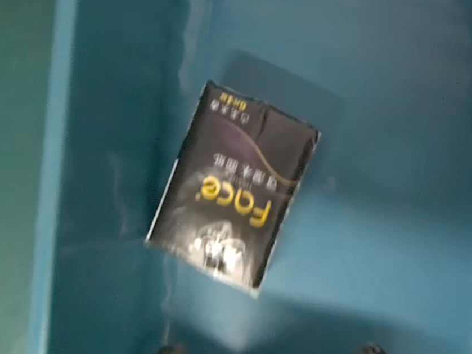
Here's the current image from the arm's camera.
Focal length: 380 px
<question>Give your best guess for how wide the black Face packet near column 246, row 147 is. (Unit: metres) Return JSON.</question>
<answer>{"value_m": 0.046}</answer>
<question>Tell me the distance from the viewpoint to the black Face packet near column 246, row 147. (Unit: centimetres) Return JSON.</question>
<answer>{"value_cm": 14.1}</answer>
